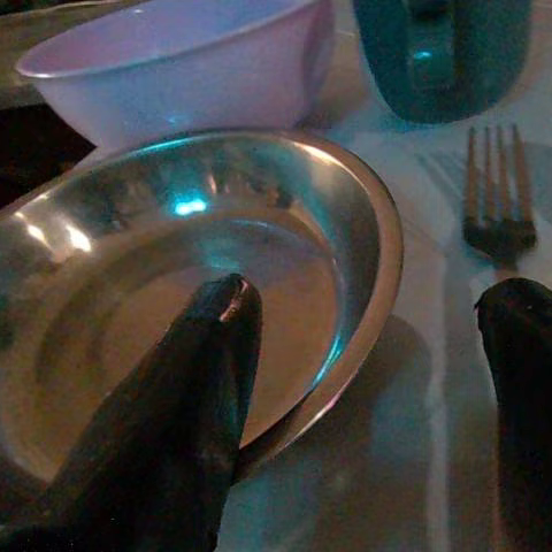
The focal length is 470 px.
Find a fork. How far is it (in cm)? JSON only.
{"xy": [497, 219], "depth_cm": 14.8}
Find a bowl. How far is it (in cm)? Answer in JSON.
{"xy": [154, 69], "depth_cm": 16.8}
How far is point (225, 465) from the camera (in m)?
0.081
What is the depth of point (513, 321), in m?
0.086
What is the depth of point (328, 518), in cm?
9.7
